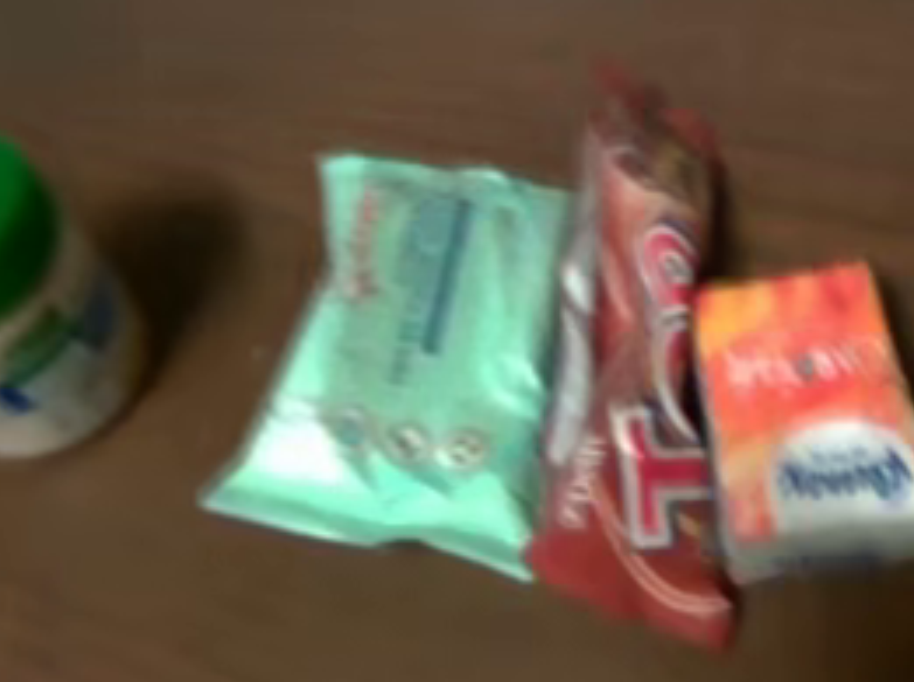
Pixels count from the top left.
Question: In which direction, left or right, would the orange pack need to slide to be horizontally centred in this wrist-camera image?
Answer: Left

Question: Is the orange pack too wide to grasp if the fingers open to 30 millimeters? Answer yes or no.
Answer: Yes

